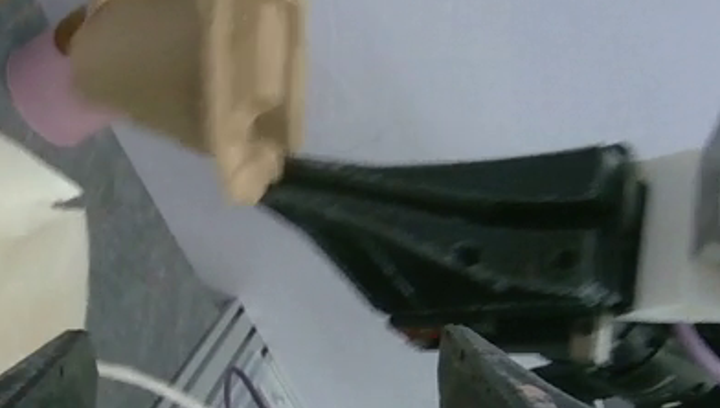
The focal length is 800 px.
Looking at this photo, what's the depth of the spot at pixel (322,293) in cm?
That's 91.7 centimeters.
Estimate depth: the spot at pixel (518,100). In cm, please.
78.9 centimeters or so.
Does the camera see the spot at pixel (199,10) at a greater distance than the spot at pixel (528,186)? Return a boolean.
False
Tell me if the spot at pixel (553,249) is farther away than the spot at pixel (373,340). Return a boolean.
False
